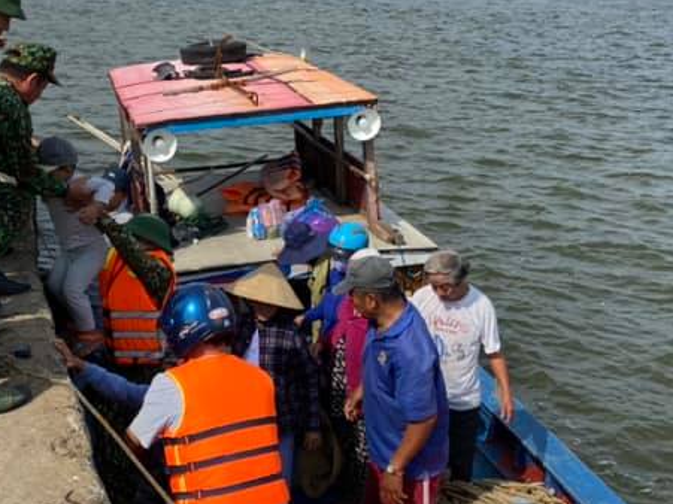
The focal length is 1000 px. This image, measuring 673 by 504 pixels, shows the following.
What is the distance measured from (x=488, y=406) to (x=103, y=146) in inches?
471

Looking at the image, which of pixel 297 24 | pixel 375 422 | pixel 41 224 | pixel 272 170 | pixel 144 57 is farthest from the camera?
pixel 297 24

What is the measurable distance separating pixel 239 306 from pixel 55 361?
0.98 m

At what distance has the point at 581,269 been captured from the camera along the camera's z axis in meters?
12.1

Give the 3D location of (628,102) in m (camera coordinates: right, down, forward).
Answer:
(6.11, -3.14, 21.80)

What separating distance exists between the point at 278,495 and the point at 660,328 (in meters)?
7.66

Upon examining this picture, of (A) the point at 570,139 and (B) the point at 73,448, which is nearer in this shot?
(B) the point at 73,448

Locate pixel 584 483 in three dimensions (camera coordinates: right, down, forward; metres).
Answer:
(1.35, 1.28, 5.59)

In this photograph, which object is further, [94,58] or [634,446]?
[94,58]

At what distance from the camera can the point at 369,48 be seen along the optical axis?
99.4 ft

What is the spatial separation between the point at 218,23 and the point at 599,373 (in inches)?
1209

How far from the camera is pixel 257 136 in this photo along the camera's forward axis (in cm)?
1841

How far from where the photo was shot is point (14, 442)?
3.67 m

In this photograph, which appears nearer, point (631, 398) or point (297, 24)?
point (631, 398)

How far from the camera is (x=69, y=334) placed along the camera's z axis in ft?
18.9

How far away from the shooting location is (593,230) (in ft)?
44.1

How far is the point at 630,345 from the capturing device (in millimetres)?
10083

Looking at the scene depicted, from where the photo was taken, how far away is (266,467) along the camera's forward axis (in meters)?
3.60

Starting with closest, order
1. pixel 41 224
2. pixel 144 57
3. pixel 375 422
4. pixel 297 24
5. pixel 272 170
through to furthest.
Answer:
1. pixel 375 422
2. pixel 272 170
3. pixel 41 224
4. pixel 144 57
5. pixel 297 24

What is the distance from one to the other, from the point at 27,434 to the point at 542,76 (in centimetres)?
2302

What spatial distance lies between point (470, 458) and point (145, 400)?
2.67 m

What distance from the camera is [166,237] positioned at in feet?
20.4

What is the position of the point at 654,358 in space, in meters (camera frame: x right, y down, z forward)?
(3.00, 1.02, 9.79)
